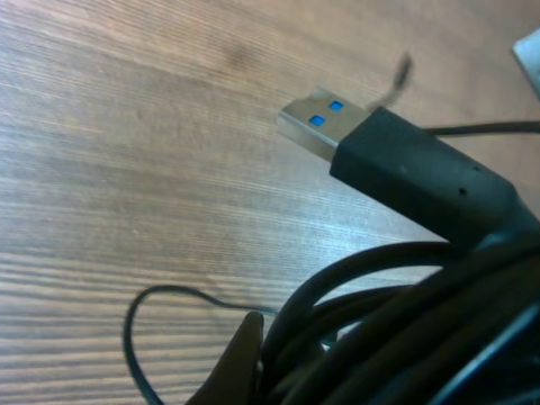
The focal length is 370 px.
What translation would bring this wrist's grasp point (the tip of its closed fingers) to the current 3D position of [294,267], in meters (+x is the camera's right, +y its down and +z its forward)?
(0.017, 0.015, 0.179)

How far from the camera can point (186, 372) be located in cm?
24.1

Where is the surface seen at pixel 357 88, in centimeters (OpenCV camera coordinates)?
(7.1, -9.3, 29.5)

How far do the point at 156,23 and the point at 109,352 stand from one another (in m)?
0.20

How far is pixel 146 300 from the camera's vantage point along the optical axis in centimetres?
22.9

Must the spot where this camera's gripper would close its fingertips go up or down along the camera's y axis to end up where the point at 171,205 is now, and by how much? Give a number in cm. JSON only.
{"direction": "up", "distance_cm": 3.2}

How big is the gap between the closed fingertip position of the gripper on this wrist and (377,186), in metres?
0.06

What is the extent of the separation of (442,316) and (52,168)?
0.21m

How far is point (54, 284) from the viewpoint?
0.21 m

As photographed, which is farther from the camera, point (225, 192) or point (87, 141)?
point (225, 192)

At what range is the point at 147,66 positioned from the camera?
0.736 ft

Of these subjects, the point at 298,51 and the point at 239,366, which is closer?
the point at 239,366

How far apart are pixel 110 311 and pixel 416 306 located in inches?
7.76

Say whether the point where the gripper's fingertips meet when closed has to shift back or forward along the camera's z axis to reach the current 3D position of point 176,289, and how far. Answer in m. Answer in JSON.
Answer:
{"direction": "forward", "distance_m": 0.141}

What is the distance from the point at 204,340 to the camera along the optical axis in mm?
246

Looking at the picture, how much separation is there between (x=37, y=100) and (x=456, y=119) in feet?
1.12

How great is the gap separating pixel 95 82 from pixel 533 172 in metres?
0.45

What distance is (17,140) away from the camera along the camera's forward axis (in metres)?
0.20

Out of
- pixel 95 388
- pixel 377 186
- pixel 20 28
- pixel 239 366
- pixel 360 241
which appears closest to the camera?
pixel 239 366

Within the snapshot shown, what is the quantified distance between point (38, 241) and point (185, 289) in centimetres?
8.8

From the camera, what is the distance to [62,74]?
205mm

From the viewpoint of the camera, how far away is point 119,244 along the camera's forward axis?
22.1 cm

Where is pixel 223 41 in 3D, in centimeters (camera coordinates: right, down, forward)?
(-3.1, -10.8, 24.5)

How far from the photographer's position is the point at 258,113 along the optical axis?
10.14 inches

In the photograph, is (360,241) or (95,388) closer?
(95,388)

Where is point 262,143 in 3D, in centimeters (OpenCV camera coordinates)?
(-0.5, -4.2, 26.0)

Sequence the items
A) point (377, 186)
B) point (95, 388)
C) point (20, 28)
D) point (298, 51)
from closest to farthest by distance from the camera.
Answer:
point (377, 186), point (20, 28), point (95, 388), point (298, 51)
